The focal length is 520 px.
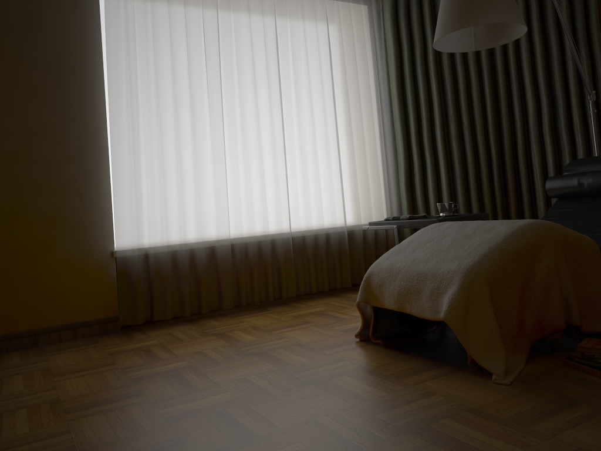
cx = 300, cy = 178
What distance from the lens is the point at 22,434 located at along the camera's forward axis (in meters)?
1.64

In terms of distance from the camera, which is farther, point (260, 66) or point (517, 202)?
point (517, 202)

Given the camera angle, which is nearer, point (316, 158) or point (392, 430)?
point (392, 430)

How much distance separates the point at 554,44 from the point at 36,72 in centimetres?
348

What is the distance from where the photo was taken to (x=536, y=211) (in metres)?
3.86

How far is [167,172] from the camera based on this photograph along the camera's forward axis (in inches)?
127

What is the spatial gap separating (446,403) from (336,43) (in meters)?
2.91

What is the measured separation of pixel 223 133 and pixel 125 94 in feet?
2.12

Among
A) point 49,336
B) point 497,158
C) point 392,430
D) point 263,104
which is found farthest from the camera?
point 497,158

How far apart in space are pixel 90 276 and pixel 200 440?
5.91ft

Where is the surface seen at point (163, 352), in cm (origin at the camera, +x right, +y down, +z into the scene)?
(-66, 84, 250)

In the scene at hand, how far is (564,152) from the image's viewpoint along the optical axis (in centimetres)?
374

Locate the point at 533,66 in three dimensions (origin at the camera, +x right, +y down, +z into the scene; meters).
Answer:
(1.75, -0.85, 3.89)

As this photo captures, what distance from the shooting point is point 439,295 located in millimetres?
1928

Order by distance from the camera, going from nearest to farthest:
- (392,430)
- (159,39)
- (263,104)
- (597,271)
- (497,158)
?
(392,430), (597,271), (159,39), (263,104), (497,158)

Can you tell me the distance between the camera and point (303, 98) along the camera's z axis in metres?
3.75

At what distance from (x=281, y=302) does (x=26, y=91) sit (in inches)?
81.1

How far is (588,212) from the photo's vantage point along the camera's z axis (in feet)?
9.08

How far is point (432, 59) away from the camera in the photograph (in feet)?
13.0

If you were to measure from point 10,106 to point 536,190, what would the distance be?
3525mm

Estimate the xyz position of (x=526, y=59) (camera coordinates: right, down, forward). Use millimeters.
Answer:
(1669, -881, 3834)

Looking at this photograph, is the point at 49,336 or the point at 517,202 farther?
the point at 517,202

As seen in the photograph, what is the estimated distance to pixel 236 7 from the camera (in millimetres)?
3548
